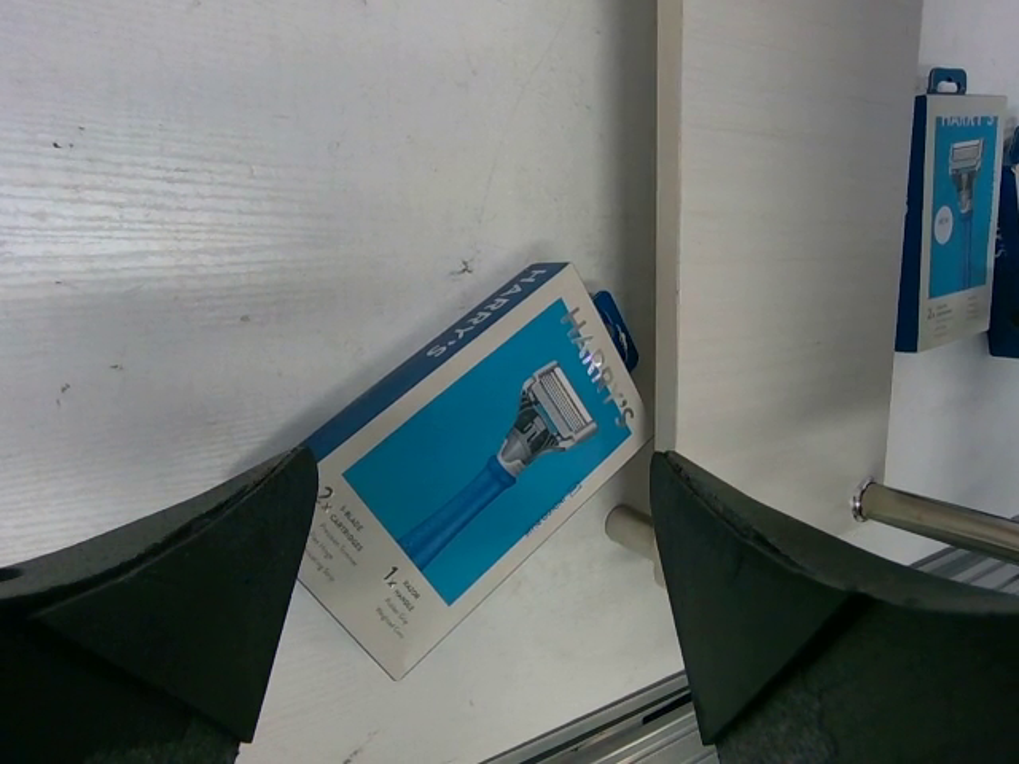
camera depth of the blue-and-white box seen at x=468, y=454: 29.2 centimeters
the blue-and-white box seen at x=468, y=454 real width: 11.4 centimeters
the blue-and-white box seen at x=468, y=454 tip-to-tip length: 18.5 centimeters
